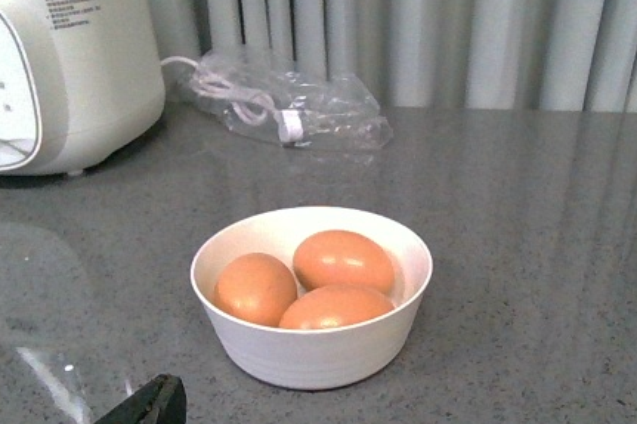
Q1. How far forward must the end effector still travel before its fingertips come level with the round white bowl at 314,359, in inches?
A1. 4.9 in.

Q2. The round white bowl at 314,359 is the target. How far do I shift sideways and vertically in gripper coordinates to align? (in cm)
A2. Left 3.1 cm and down 9.5 cm.

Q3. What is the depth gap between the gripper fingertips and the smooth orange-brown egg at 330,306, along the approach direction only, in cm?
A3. 14.4 cm.

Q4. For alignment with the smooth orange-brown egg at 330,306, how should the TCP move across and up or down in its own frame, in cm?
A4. Left 2.5 cm and down 8.0 cm.

